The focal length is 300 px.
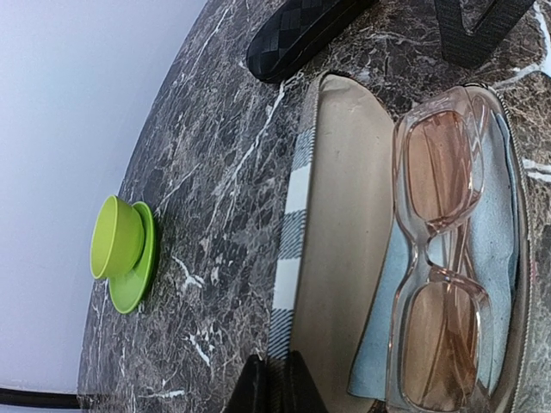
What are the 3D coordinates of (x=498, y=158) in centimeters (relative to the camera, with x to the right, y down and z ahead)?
(9.4, -2.0, 9.5)

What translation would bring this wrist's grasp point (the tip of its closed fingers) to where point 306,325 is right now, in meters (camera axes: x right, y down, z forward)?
(0.011, -0.013, 0.005)

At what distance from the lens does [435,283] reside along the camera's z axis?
0.100 metres

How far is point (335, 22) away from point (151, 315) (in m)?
0.355

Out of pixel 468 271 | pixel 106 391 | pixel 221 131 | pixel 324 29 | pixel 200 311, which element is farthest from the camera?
pixel 106 391

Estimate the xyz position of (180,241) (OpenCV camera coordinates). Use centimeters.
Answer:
(-9.4, 3.6, 30.6)

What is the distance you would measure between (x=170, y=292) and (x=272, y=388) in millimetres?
241

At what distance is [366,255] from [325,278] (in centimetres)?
2.5

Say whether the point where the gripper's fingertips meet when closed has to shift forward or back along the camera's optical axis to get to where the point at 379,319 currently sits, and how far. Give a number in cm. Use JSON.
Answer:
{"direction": "forward", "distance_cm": 1.8}

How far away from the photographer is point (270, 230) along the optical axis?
0.220 meters

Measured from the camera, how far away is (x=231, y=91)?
0.321m

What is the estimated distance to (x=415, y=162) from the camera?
0.122 m

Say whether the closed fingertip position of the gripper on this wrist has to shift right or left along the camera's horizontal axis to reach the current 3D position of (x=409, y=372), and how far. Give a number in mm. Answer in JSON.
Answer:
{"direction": "right", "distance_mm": 53}

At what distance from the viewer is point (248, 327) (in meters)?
0.207

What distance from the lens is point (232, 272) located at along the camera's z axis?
0.236 metres

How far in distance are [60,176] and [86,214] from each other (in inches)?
3.62

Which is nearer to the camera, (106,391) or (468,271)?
(468,271)

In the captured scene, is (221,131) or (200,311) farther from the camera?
(221,131)

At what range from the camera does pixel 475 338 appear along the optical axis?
8.5cm

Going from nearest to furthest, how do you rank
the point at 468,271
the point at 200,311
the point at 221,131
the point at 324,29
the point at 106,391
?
the point at 468,271 < the point at 324,29 < the point at 200,311 < the point at 221,131 < the point at 106,391

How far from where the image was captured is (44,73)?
0.393m

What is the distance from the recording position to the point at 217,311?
236mm

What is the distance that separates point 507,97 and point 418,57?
0.070 metres

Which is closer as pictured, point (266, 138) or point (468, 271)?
point (468, 271)

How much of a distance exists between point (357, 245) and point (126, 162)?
0.542 m

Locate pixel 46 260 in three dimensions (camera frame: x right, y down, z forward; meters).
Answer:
(-0.437, 0.103, 0.461)

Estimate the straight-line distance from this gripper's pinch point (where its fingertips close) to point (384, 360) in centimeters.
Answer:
4.6
